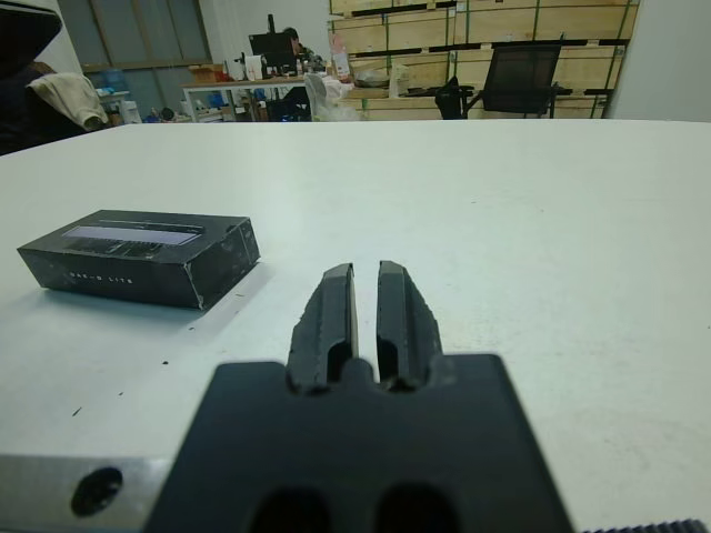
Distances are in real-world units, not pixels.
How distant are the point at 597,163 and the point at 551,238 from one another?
0.641 feet

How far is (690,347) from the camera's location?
0.412 ft

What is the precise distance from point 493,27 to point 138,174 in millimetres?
2571

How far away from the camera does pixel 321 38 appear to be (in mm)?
3477

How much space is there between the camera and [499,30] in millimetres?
2120

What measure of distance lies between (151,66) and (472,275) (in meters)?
5.124

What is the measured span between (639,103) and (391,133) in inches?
93.09

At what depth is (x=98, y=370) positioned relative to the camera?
0.427 ft

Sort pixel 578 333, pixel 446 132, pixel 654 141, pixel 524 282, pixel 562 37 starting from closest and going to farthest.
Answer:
pixel 578 333 → pixel 524 282 → pixel 654 141 → pixel 446 132 → pixel 562 37

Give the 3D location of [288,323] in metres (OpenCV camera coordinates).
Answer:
(-0.036, 0.018, 0.149)

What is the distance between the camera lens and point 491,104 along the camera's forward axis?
82.98 inches

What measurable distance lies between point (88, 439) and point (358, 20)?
308.9 cm

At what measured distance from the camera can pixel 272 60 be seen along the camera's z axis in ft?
10.917

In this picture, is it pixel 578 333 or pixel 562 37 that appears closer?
pixel 578 333

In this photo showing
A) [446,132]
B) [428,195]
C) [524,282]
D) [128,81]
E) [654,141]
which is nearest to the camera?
[524,282]

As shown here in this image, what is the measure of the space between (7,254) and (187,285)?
0.189 meters

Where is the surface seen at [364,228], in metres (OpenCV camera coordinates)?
(-0.002, -0.040, 0.231)

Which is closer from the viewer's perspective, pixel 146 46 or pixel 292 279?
pixel 292 279

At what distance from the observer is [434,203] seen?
0.263m

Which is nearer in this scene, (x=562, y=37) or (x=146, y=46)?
(x=562, y=37)

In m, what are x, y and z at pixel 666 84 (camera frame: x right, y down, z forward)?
(1.772, -1.188, 1.886)

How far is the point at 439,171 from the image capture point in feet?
1.104

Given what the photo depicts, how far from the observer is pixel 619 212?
23.2cm
